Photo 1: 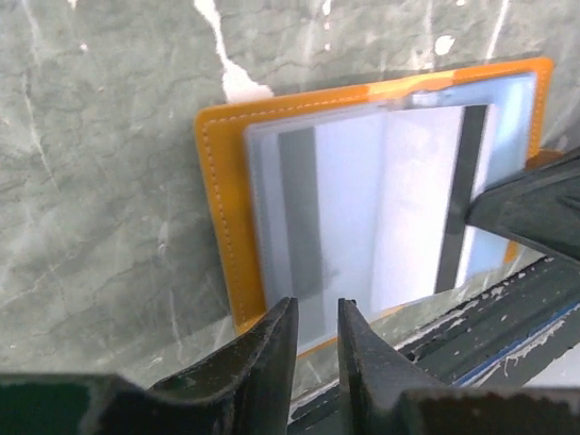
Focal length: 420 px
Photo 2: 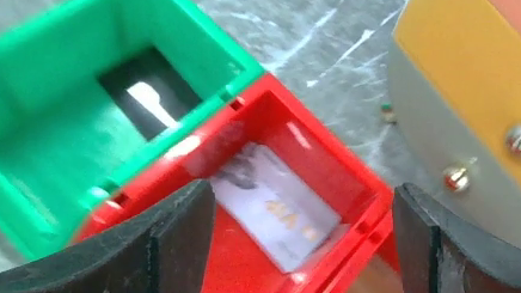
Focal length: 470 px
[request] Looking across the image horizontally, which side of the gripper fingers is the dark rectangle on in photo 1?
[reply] Right
